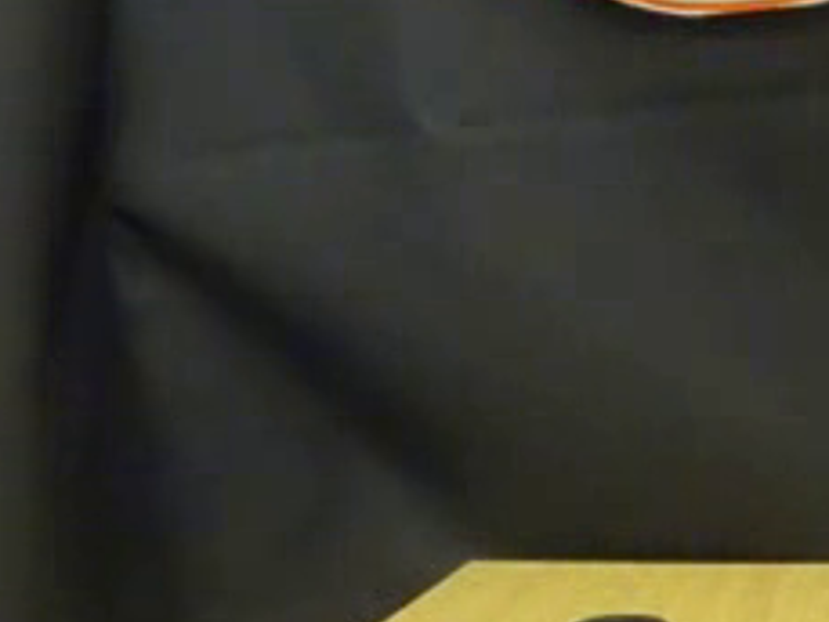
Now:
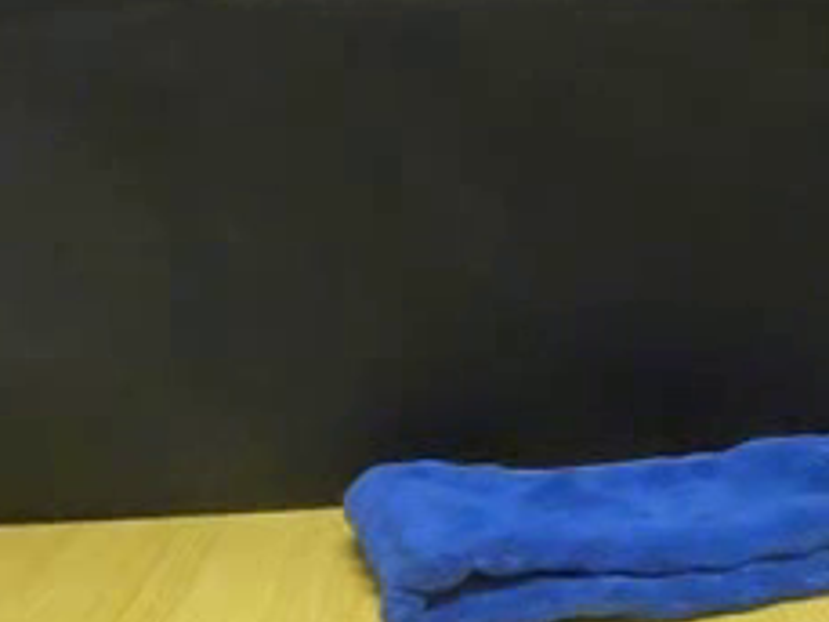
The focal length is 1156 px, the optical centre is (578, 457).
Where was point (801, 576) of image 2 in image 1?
out of view
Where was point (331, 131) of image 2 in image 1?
out of view
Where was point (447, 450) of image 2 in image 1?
out of view
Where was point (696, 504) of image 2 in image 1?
out of view
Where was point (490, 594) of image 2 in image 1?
out of view
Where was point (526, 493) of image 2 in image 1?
out of view
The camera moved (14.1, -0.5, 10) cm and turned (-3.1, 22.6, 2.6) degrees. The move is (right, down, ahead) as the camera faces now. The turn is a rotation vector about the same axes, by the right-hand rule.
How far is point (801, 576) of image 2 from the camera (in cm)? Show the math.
In image 1: out of view, so can't triangulate
Depth ≈ 51.7 cm
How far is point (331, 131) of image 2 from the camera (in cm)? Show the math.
In image 1: out of view, so can't triangulate
Depth ≈ 58.6 cm
